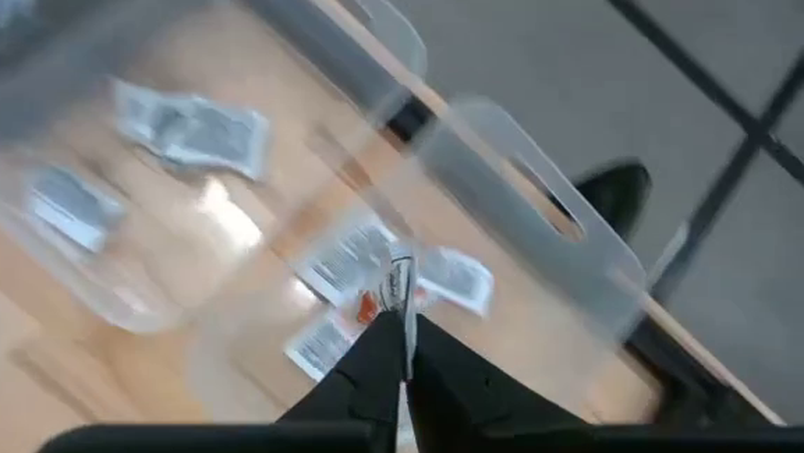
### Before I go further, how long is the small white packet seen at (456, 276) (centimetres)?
About 5.0 centimeters

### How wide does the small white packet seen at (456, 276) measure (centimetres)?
About 3.0 centimeters

